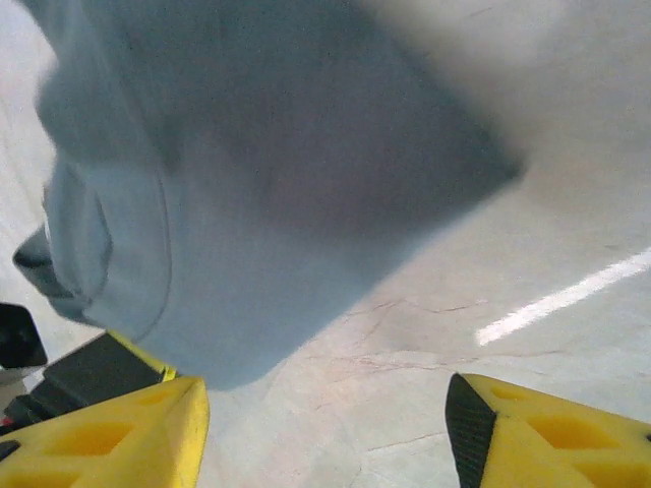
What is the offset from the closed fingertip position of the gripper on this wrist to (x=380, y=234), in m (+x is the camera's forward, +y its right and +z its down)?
(0.060, 0.021, -0.039)

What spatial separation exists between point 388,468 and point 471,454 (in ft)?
0.591

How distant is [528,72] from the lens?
110 mm

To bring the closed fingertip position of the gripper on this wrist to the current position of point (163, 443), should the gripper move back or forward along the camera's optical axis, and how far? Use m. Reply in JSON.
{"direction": "back", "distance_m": 0.022}

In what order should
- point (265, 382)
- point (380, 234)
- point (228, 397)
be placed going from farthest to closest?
1. point (228, 397)
2. point (265, 382)
3. point (380, 234)

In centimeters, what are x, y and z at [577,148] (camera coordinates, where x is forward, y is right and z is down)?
(11.2, 7.3, -2.7)

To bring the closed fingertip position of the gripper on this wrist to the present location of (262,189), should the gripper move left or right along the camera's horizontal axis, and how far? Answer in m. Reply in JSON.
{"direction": "left", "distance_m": 0.024}

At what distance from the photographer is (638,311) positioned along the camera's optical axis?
4.86 inches

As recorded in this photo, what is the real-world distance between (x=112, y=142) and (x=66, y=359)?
11.1 cm

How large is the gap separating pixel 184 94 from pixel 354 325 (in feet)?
0.412

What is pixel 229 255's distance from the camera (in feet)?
0.538

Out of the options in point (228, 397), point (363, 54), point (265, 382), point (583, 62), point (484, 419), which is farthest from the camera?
point (228, 397)

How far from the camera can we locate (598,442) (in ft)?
0.210

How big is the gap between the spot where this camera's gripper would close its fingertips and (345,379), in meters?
0.131

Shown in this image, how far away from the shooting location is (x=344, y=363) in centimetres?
21.2

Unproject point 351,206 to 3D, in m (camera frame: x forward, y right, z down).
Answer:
(0.149, 0.011, -0.014)

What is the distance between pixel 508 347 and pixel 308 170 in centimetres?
10.2

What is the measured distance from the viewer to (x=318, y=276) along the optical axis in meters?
0.166

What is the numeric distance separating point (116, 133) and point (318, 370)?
15.6 cm

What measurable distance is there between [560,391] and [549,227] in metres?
0.069

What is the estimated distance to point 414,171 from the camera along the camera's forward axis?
0.449 ft

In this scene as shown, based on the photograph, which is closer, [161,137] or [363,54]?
[363,54]

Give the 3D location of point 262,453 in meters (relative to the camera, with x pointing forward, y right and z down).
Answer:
(0.320, -0.047, 0.168)

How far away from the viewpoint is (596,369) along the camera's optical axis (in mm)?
139

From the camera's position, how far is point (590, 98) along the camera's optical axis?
0.345 ft

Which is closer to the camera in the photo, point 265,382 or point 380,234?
point 380,234
